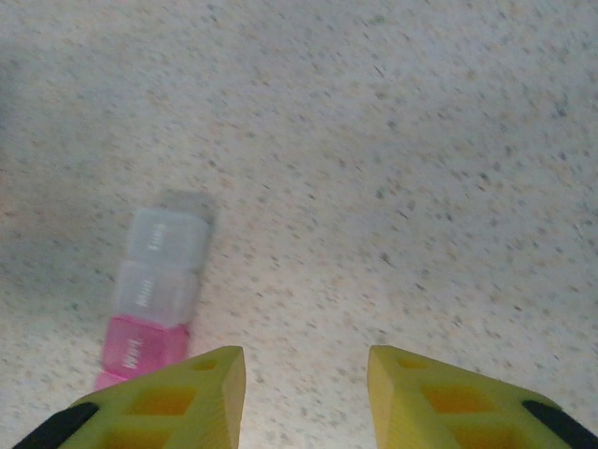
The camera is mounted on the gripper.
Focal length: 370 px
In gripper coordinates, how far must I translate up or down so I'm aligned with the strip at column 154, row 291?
Down: 3.8 cm.
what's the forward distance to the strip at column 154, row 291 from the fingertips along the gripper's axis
8.3 cm.
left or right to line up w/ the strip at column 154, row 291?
Left.
